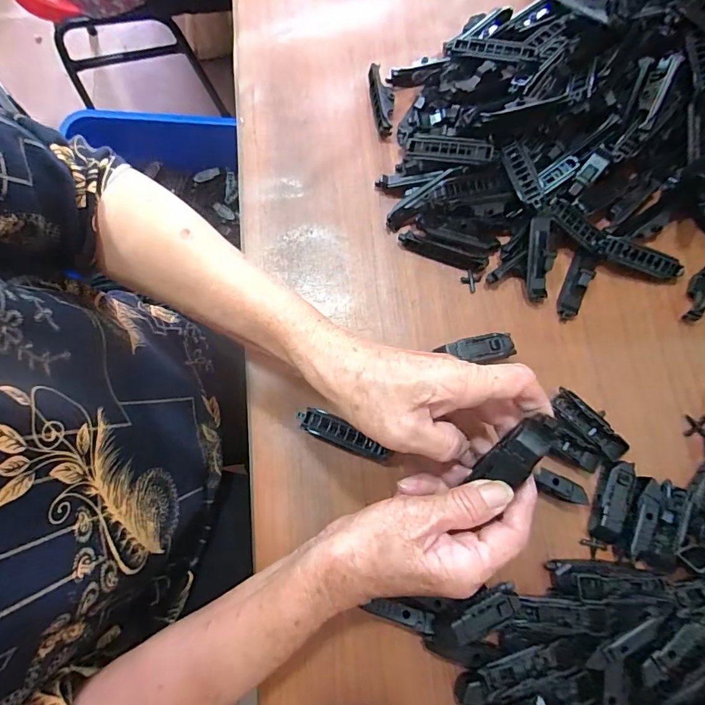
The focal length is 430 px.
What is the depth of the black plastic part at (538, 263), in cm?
37.9
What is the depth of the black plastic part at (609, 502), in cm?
34.1
